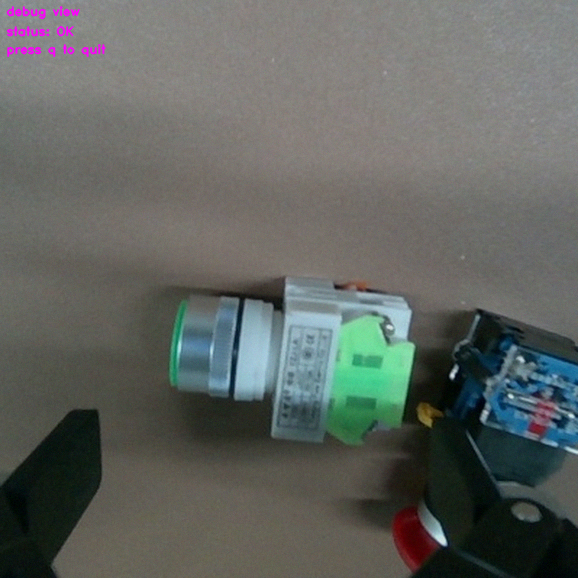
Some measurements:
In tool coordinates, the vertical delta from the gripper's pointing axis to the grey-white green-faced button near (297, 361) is 3.4 cm up.
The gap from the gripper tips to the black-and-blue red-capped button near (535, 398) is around 7.6 cm.
